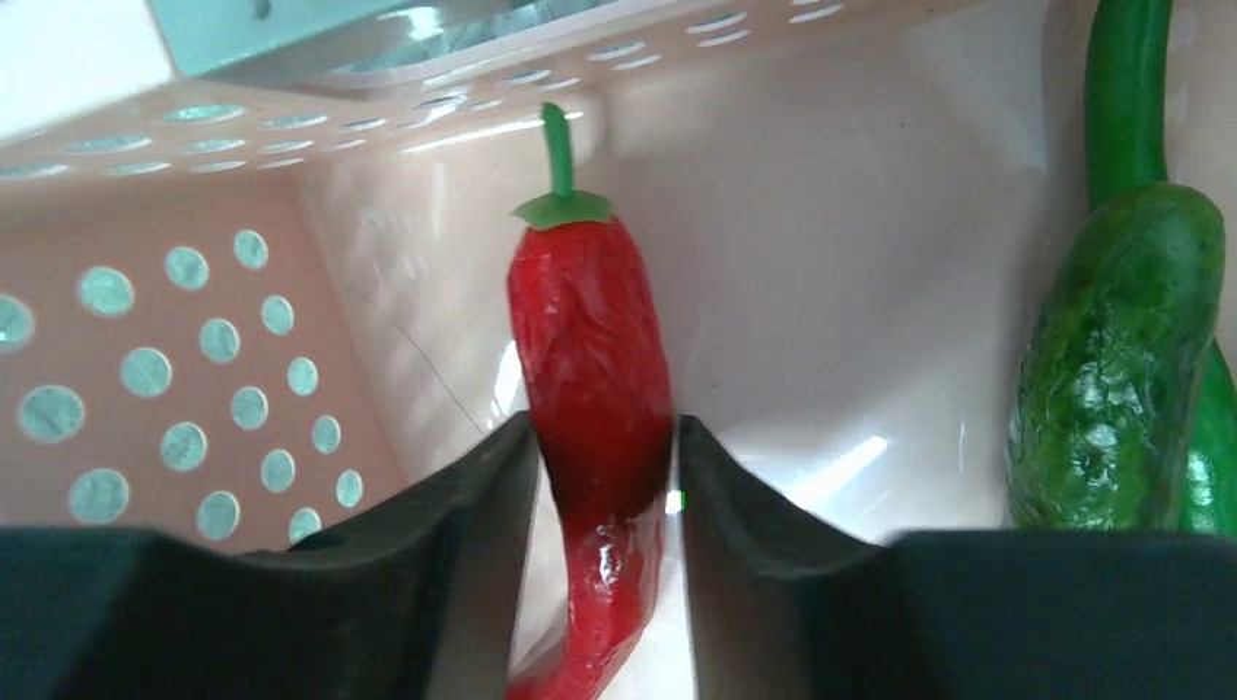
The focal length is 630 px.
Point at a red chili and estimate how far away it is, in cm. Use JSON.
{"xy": [584, 328], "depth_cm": 11.5}
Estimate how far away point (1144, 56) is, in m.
0.096
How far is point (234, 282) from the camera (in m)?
0.130
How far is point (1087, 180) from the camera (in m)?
0.116
